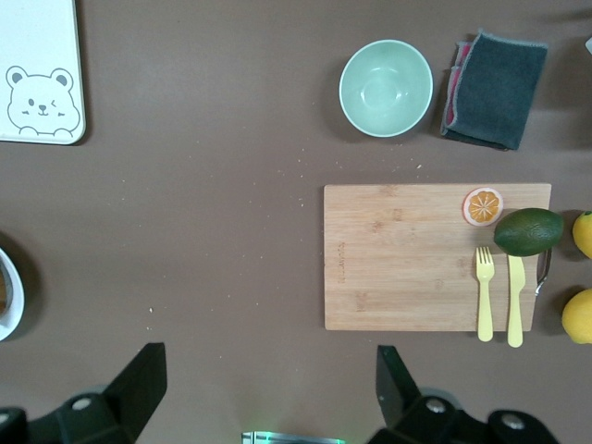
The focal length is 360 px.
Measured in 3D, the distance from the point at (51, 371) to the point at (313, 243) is 22 in.
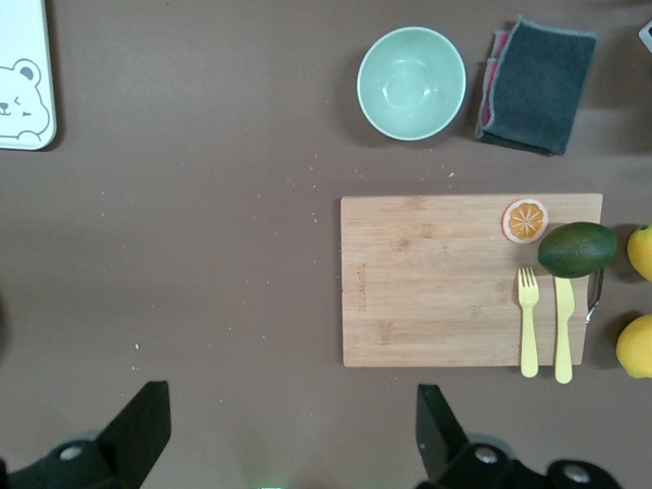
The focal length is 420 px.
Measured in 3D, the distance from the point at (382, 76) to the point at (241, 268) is 12 in.
